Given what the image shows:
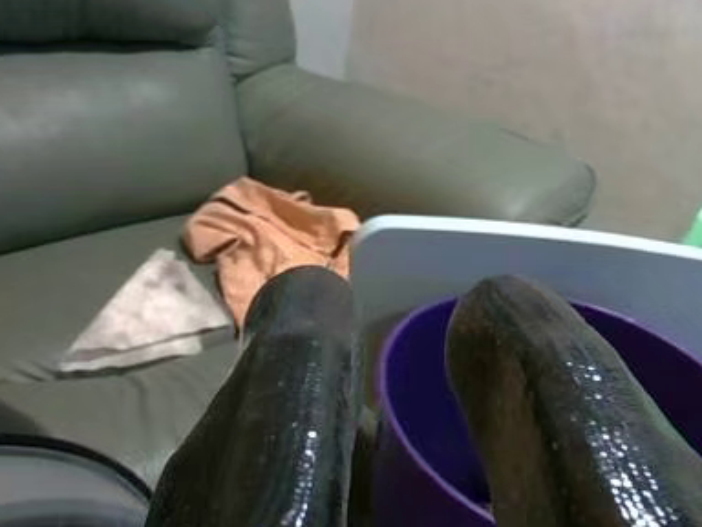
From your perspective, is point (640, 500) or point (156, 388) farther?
point (156, 388)

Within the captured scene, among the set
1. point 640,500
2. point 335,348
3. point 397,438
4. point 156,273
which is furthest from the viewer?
point 156,273

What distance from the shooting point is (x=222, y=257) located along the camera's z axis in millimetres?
909

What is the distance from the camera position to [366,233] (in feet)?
2.056

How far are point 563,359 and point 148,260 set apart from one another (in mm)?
862

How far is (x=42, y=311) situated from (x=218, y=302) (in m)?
0.191

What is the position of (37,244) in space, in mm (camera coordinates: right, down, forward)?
(-400, -25, 947)

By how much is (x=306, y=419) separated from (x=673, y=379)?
0.617 meters

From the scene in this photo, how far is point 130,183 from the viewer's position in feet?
3.284

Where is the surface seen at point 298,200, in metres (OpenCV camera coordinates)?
(-0.072, -0.088, 1.032)

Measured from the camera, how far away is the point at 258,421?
0.214ft

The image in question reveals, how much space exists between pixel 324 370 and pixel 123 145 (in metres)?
0.983

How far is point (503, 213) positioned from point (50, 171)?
0.570 metres

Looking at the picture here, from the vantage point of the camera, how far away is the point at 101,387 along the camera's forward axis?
712mm

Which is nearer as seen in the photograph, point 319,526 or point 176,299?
point 319,526

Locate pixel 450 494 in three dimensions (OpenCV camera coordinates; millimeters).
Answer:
(60, 139, 447)

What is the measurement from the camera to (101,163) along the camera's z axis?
0.972 m

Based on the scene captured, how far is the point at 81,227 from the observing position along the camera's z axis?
3.195 feet

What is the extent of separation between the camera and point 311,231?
96.9cm

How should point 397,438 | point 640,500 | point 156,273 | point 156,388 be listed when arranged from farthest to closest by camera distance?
1. point 156,273
2. point 156,388
3. point 397,438
4. point 640,500

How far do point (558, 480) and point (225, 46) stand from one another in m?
1.166

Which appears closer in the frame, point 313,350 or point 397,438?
point 313,350

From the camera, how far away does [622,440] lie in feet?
0.209
